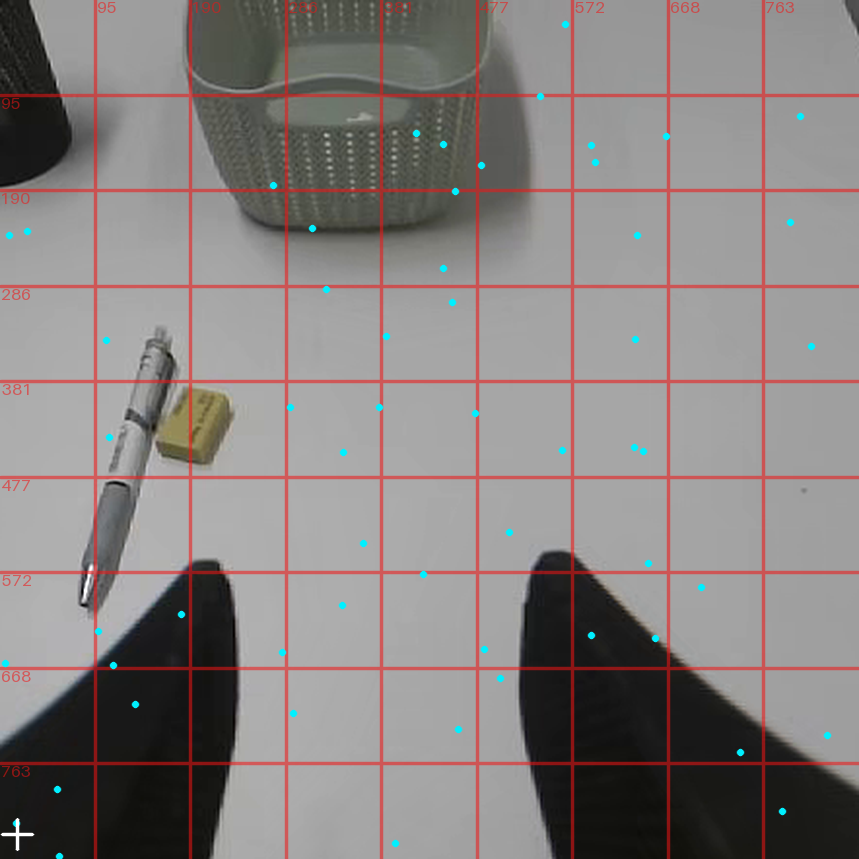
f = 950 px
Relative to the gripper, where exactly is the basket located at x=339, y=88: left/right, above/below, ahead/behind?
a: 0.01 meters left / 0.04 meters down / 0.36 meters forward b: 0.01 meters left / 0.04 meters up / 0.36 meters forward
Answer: b
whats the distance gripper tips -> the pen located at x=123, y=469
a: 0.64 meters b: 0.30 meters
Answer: b
